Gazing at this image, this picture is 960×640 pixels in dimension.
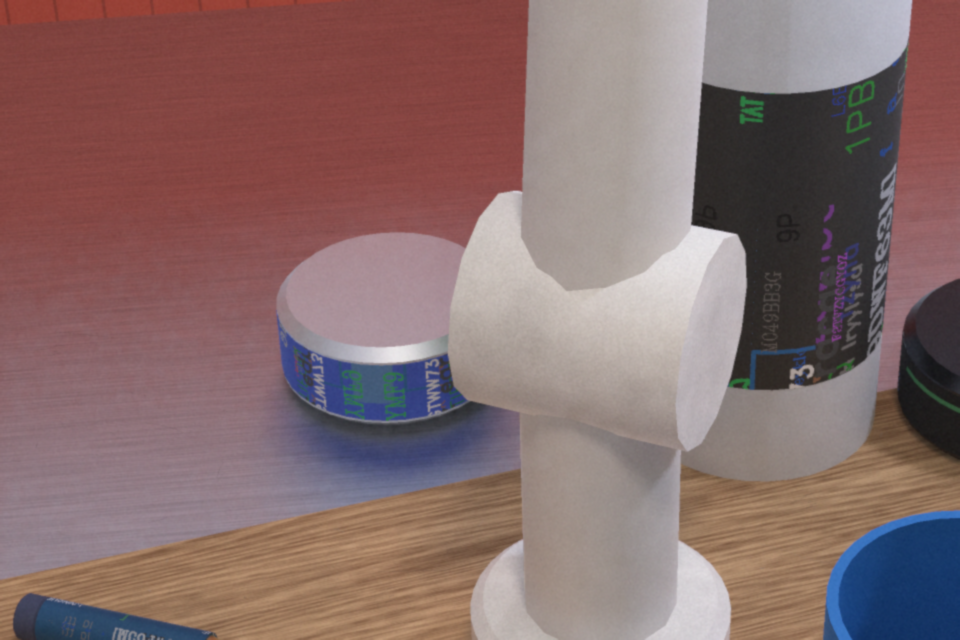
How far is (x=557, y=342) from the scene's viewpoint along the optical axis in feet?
1.91

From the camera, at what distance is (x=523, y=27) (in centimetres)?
105.9

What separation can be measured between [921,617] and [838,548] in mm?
141

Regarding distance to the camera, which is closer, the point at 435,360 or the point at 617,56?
the point at 617,56

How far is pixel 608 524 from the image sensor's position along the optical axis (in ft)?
2.04

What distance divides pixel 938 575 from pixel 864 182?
16.6cm

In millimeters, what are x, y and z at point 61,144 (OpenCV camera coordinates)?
(-188, -79, 980)

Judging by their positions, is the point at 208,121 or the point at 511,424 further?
the point at 208,121

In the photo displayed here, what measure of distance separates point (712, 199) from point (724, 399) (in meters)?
0.08

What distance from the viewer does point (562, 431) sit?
606mm

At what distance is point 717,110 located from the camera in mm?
687

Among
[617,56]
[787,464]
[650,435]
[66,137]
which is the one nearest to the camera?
[617,56]

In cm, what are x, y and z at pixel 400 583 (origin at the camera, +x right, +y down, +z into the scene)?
(-2.7, 8.8, 72.8)

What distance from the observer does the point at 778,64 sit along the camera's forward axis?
26.46 inches

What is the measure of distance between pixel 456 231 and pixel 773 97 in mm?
254

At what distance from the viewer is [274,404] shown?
814 millimetres

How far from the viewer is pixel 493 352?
59.1cm
